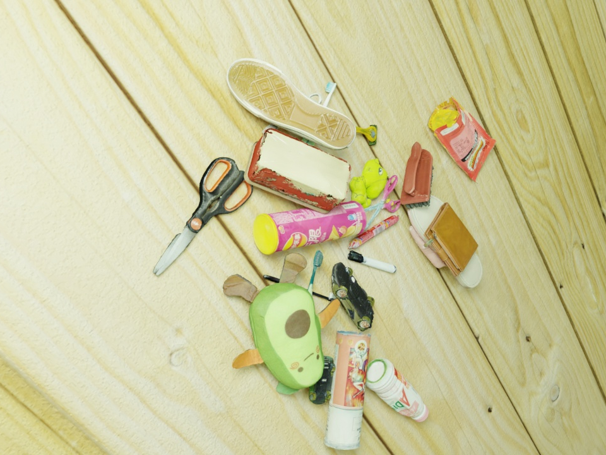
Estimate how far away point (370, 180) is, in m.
1.16
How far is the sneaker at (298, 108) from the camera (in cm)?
101.2
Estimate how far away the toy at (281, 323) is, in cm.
101.1
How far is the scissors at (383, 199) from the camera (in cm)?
119.1
